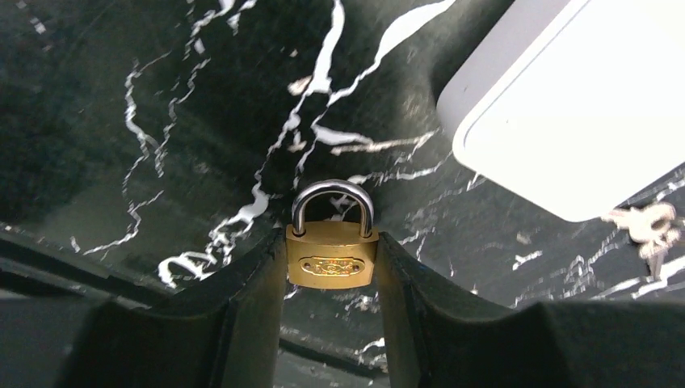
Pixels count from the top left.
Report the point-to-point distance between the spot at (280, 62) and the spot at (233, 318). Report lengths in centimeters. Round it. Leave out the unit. 8
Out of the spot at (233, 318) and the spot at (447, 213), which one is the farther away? spot at (447, 213)
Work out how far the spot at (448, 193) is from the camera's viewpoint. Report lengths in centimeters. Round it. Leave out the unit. 14
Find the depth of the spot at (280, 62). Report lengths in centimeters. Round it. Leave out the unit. 11
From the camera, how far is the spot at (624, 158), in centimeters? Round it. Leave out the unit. 11
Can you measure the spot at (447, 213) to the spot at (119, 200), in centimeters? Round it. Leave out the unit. 14
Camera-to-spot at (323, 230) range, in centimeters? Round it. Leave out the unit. 14
